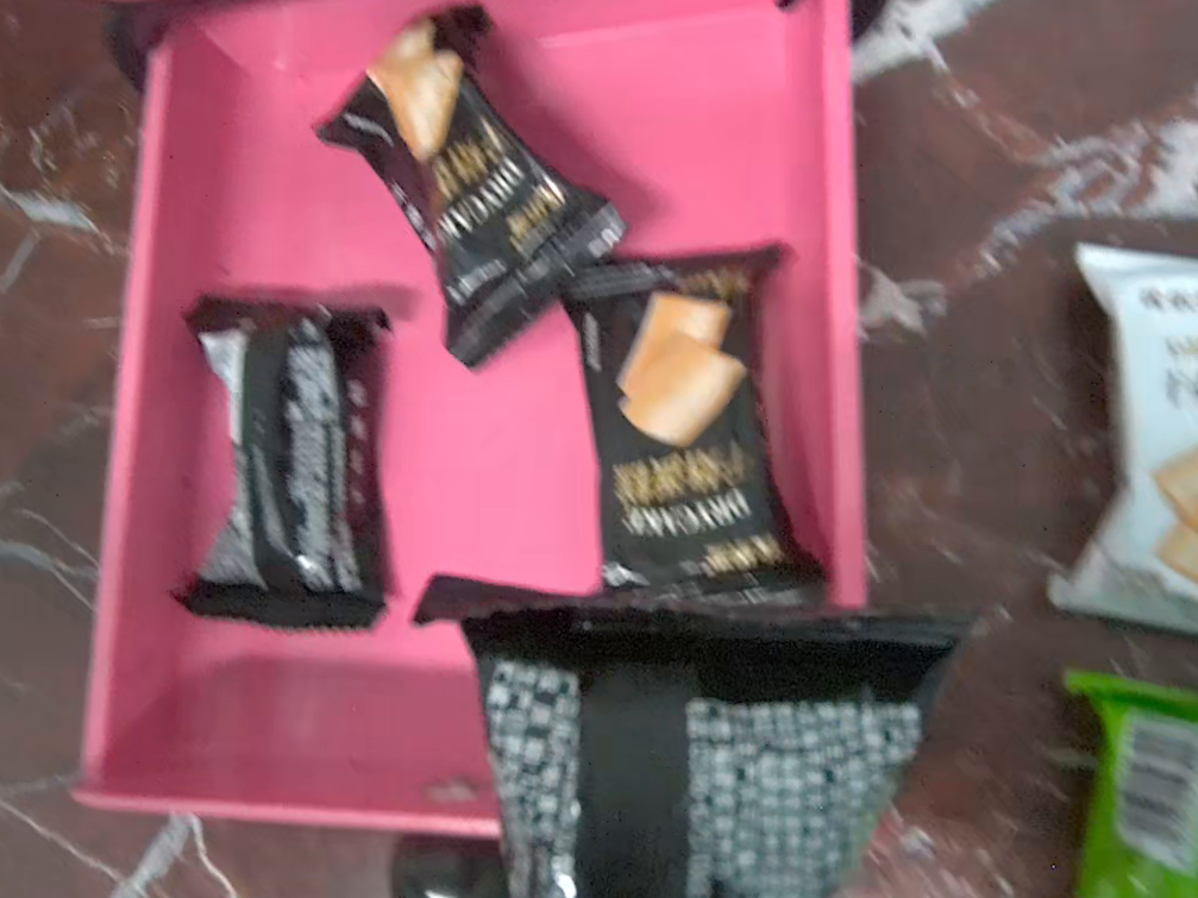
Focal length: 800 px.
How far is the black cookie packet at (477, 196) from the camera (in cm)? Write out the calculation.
Physical size ~ 6.8 cm
Opposite edges: (381, 54), (549, 303)
Size in pixels = sqrt((549 - 381)**2 + (303 - 54)**2) = 300 px
Distance = focal length * physical size / size in pixels = 800 * 6.8 / 300 = 18.1 cm
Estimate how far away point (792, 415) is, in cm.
17.9
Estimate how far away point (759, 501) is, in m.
0.168
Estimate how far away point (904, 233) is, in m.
0.202
